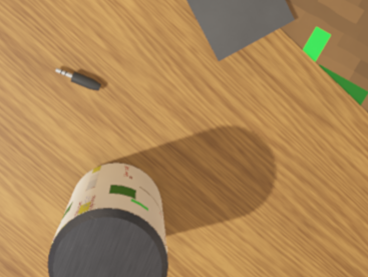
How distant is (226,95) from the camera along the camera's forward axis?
39.3 cm

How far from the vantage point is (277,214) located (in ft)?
1.374

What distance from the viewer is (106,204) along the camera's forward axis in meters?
0.301

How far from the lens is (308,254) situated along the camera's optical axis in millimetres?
429

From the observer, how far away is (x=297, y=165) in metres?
0.411

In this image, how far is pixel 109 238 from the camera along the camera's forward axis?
294mm

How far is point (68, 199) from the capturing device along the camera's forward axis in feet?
1.315

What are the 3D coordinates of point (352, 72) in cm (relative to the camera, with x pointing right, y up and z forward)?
(13.4, 5.3, 39.9)

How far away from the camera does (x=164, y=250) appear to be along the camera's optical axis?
0.302m

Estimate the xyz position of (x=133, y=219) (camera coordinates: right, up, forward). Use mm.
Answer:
(-31, -48, 294)

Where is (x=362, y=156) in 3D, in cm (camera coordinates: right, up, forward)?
(14.5, -1.4, 41.4)

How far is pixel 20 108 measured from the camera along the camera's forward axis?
1.251 ft
